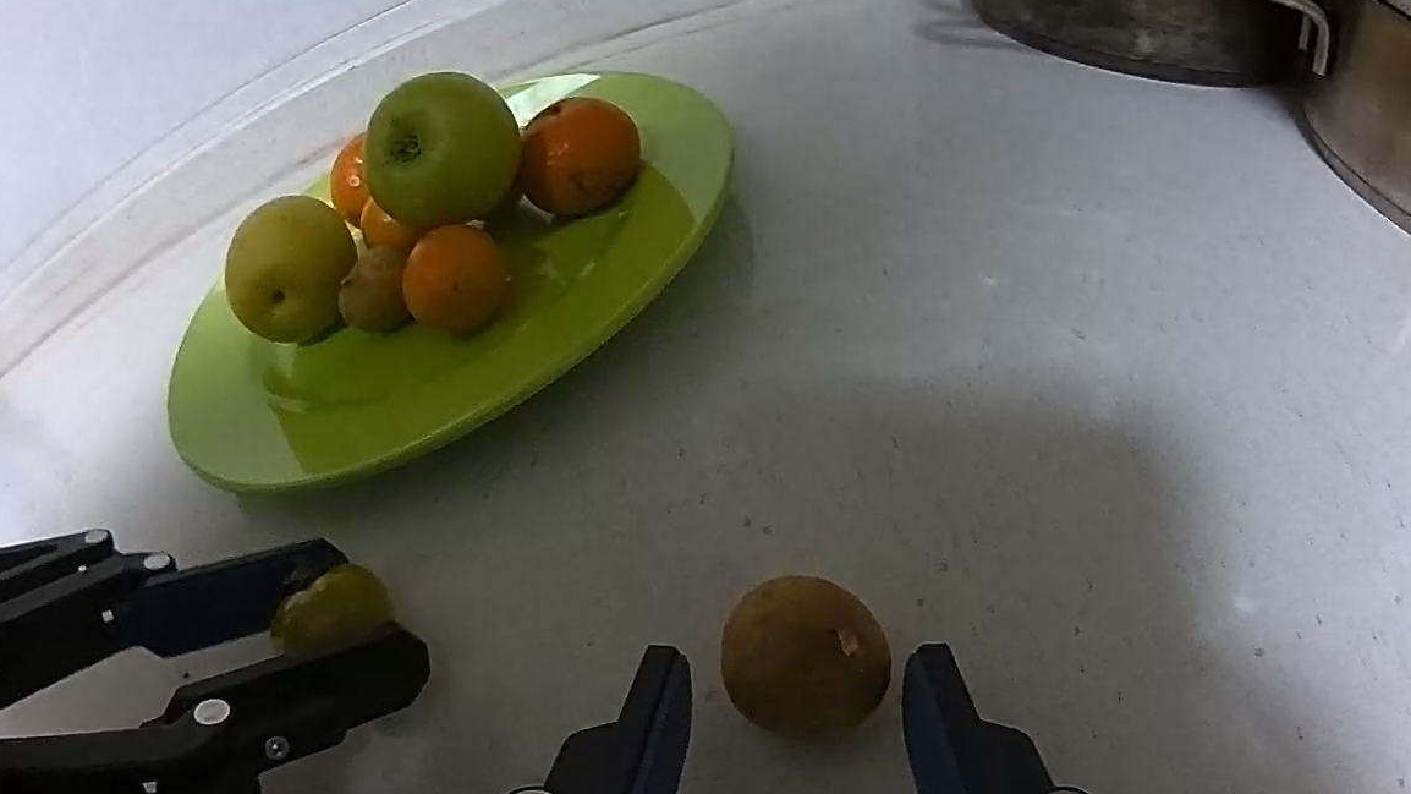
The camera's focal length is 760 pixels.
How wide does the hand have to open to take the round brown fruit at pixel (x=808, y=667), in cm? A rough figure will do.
about 3 centimeters
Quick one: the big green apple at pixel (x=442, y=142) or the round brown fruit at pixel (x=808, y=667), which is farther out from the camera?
the big green apple
